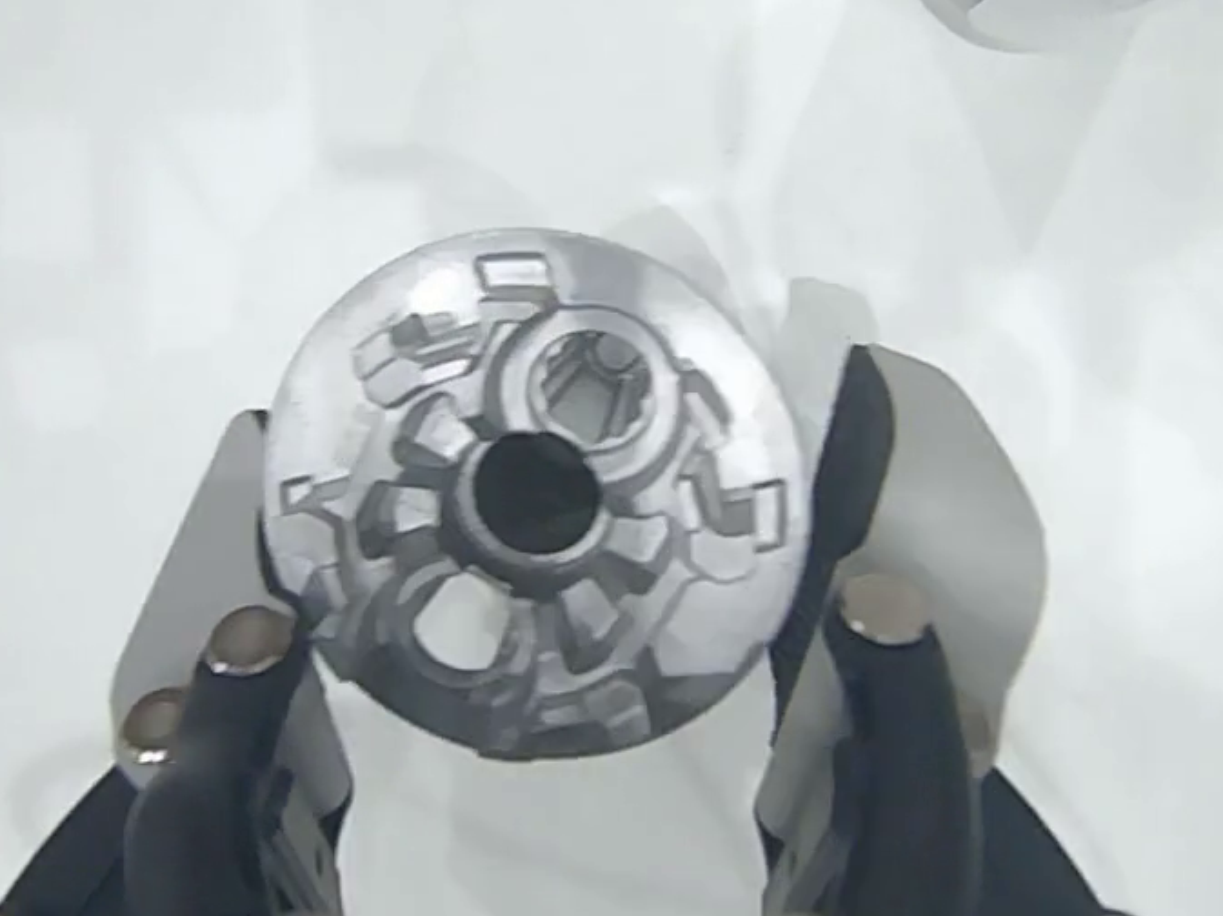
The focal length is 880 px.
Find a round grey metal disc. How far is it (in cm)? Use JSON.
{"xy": [437, 527], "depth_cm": 9.0}
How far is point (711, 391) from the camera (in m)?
0.090
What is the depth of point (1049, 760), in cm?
14.5
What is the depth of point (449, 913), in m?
0.165
